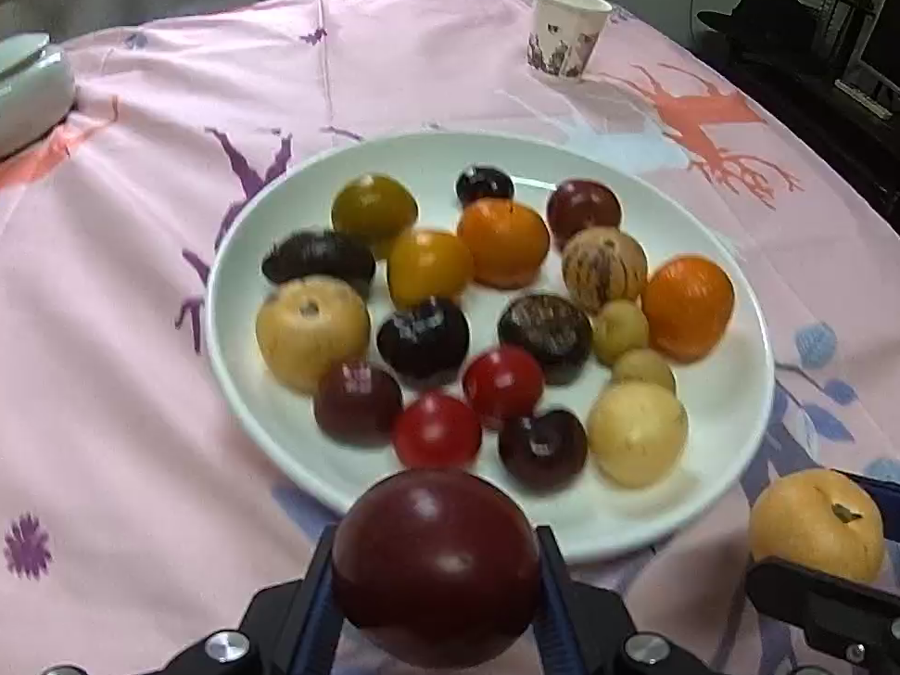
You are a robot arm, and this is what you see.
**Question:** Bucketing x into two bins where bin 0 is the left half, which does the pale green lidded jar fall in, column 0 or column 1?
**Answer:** Column 0

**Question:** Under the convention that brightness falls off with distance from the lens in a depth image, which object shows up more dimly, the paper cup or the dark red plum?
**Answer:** The paper cup

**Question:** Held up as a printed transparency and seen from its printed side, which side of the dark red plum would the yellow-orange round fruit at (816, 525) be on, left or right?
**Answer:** Right

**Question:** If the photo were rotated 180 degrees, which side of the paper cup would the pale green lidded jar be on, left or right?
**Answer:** Right

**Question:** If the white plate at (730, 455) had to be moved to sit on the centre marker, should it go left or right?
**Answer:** Left

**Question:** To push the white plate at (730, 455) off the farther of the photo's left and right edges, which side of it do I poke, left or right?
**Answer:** Right

